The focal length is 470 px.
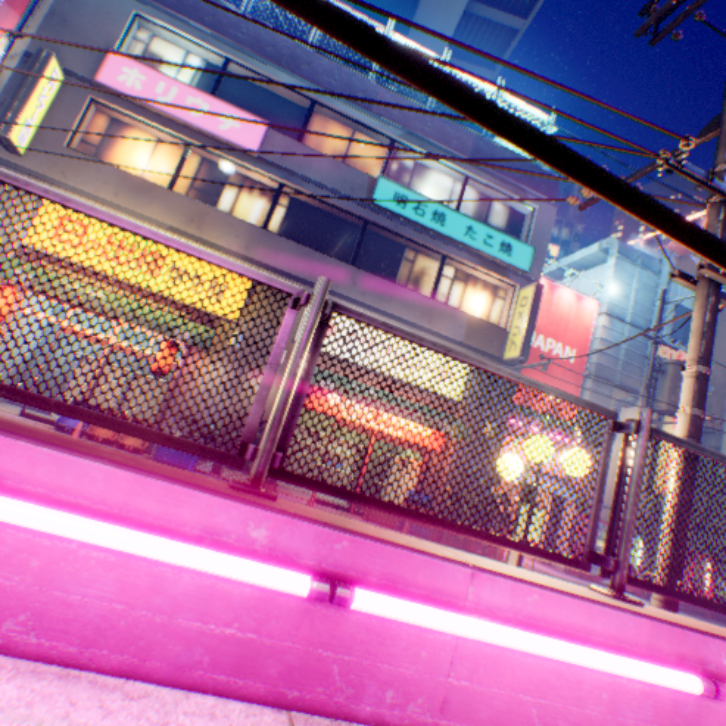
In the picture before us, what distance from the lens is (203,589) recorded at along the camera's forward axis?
2.17 metres

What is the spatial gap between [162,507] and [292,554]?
0.65 m

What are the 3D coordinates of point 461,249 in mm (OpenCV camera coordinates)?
(3150, -3666, 15100)

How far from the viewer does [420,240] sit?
14.7 m

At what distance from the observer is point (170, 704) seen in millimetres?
1866

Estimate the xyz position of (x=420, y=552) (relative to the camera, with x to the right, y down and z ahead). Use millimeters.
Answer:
(297, 988, 2508)

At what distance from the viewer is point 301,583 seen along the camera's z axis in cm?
210

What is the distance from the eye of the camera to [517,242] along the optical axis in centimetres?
1569

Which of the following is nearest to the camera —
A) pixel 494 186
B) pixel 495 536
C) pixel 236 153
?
pixel 495 536

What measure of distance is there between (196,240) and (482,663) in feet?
40.5

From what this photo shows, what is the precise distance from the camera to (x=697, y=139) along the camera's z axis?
18.5 feet

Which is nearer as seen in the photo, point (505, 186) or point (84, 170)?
point (84, 170)

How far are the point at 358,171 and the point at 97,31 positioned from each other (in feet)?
26.4

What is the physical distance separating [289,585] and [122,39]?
15968 mm

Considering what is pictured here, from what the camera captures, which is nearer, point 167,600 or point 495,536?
point 167,600

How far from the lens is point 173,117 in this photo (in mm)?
12639

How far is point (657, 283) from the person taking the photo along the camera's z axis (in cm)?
1949

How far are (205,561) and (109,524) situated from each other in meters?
0.42

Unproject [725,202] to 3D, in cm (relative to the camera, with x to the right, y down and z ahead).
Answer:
(379, -169, 498)

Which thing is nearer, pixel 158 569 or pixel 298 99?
pixel 158 569

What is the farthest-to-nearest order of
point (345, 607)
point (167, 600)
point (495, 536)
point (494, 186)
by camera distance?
point (494, 186)
point (495, 536)
point (345, 607)
point (167, 600)

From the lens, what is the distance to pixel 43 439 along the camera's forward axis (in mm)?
2087

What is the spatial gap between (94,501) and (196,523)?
45 cm
